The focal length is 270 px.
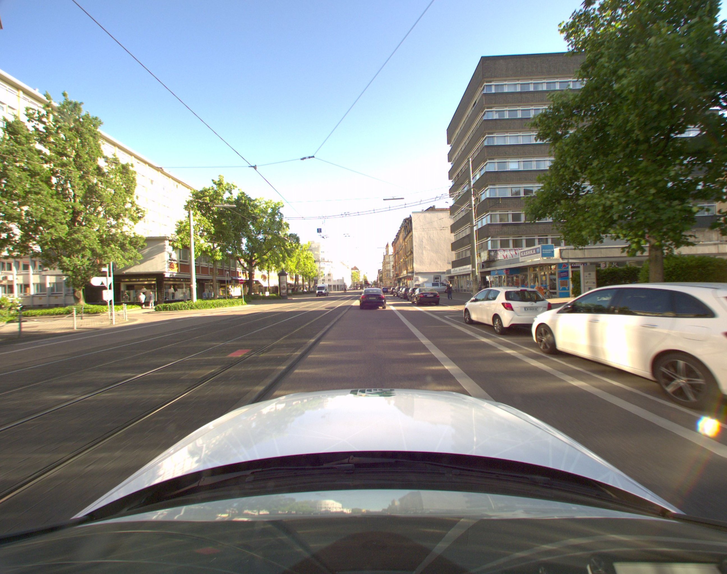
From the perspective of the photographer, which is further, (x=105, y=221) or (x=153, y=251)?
(x=153, y=251)

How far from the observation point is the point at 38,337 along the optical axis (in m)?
11.3

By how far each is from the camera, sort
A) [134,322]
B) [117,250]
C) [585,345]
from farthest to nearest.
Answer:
1. [117,250]
2. [134,322]
3. [585,345]

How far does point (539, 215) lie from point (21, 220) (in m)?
39.6

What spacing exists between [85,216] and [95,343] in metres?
29.4

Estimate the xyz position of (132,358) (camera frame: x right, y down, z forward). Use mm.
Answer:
(-5021, 1523, 5776)

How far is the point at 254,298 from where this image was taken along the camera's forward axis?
143 ft

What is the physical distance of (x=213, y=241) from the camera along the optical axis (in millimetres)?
34181

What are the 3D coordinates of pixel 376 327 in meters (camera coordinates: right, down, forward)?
(0.30, 1.51, 9.89)

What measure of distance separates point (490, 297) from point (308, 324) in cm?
675

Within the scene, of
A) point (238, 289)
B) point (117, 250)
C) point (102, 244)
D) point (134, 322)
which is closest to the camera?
point (134, 322)

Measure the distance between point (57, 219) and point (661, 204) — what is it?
132 ft

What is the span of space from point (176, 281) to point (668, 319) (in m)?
45.3

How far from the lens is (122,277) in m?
33.0

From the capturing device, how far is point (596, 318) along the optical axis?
4718mm

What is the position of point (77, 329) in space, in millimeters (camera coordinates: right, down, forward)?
(-13845, 2059, 12930)

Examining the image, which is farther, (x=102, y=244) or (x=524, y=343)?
(x=102, y=244)

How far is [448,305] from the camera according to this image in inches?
816

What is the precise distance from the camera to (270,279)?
67.4m

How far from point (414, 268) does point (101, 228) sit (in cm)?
4388

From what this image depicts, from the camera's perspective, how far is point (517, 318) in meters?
8.18

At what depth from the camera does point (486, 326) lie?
9477mm
